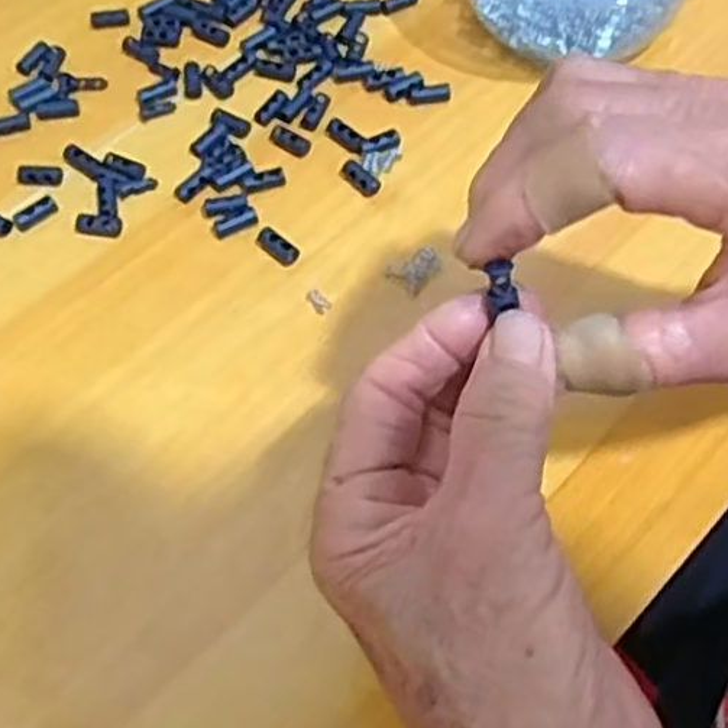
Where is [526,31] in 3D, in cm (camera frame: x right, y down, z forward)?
(7.5, -15.5, 42.8)

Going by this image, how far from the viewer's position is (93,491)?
13.61 inches

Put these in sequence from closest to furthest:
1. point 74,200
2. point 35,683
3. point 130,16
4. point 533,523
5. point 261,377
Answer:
1. point 533,523
2. point 35,683
3. point 261,377
4. point 74,200
5. point 130,16

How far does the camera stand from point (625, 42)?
0.427 metres

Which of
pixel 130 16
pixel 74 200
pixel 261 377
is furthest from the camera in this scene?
pixel 130 16

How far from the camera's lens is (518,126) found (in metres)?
0.238

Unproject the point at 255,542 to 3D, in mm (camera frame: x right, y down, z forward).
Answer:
(-37, 61, 333)

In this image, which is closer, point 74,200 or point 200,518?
point 200,518

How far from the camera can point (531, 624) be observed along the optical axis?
0.200 meters

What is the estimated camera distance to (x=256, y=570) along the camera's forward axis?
1.075 feet

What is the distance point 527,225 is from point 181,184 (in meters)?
0.228

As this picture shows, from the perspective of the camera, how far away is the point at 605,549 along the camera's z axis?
330mm

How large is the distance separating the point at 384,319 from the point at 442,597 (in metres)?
0.187

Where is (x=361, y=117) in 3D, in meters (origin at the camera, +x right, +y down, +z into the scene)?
(-0.001, -0.113, 0.425)

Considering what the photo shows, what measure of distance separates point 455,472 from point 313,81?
272 mm

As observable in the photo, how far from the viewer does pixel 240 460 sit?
34.8 centimetres

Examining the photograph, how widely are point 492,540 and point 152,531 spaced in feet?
0.555

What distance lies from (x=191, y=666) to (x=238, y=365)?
0.112 m

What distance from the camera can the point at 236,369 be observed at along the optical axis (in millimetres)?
368

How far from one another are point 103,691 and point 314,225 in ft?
0.641

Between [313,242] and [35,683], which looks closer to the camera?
[35,683]

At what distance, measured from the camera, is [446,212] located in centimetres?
40.1
